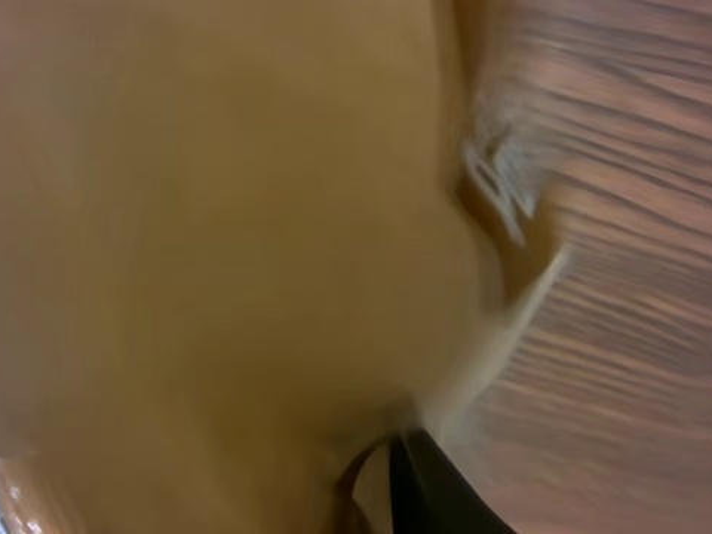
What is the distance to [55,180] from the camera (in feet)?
0.489

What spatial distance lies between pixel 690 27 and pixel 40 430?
0.252 meters

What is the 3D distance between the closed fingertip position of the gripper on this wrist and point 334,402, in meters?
0.081

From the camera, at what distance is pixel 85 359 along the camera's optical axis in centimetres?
16.3

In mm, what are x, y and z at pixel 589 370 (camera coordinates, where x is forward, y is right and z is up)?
(174, 84, -37)

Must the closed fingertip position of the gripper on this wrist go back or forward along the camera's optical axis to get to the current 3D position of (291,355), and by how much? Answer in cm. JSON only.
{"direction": "forward", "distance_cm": 7.4}

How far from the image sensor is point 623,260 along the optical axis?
16.5 centimetres

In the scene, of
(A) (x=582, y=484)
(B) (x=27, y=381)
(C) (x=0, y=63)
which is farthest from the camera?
(A) (x=582, y=484)

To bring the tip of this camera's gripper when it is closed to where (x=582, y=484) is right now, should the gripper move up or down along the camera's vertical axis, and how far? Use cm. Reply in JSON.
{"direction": "down", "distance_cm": 4.9}

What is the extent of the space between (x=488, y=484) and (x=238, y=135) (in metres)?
0.155

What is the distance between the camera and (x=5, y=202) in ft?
0.489

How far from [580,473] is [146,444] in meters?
0.162

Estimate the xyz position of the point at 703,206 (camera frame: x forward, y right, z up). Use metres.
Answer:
(0.162, 0.116, 0.020)

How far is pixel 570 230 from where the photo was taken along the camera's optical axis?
0.529 ft

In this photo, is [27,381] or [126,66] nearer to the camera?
[126,66]

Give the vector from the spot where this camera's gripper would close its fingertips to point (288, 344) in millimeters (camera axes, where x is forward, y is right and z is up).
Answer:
(73, -21, 7)

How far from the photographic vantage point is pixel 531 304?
0.167 m

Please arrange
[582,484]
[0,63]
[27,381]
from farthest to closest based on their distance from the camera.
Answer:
[582,484]
[27,381]
[0,63]

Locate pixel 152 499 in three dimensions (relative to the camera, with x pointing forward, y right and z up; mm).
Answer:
(175, -75, -85)

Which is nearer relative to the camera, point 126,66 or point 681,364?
point 126,66

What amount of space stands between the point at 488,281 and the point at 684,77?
0.287ft

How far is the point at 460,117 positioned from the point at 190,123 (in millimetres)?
84

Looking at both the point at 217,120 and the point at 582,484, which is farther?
the point at 582,484

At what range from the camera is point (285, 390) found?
0.565 ft

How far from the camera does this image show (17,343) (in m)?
0.159

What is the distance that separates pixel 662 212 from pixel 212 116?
0.492ft

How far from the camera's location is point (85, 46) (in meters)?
0.138
